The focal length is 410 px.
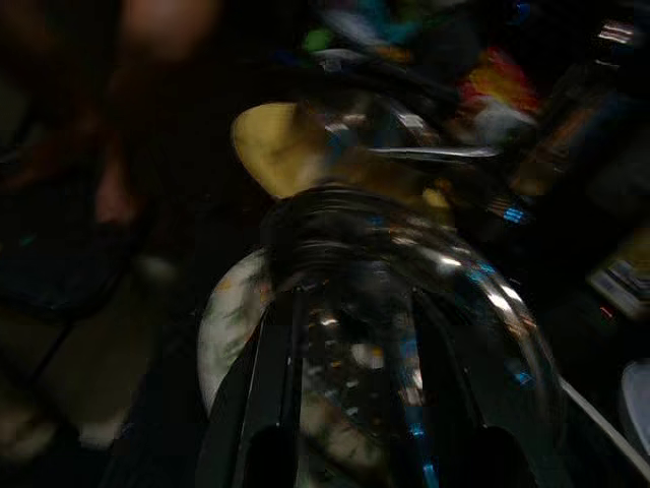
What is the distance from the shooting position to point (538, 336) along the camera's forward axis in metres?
0.198

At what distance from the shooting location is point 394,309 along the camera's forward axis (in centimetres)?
20.2

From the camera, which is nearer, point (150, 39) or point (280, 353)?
point (280, 353)

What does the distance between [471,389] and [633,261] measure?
472 mm

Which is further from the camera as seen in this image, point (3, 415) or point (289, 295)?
point (3, 415)

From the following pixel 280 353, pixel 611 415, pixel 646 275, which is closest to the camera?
pixel 280 353

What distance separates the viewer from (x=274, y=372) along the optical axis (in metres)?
0.076

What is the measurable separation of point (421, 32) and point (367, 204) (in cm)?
91.6

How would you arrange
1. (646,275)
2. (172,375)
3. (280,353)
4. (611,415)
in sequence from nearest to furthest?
(280,353) → (172,375) → (611,415) → (646,275)

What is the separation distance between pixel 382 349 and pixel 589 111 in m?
0.383

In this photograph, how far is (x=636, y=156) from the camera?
40.3 centimetres

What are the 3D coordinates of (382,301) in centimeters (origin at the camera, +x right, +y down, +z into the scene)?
(2.9, 3.1, 20.5)

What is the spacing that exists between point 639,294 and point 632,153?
0.149 m

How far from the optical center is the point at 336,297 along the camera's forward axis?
0.653 feet

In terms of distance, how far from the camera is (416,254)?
0.219 m

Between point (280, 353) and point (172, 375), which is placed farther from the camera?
point (172, 375)

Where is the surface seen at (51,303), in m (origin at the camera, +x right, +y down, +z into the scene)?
(-0.434, 0.102, 0.645)

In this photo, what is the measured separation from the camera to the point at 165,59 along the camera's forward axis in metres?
0.611

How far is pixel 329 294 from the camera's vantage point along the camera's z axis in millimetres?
199

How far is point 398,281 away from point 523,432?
0.480 ft

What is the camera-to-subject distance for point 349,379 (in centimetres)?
16.7

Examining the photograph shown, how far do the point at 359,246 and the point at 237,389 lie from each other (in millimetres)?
148

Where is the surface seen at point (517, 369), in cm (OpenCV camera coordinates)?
(8.8, 5.9, 18.6)
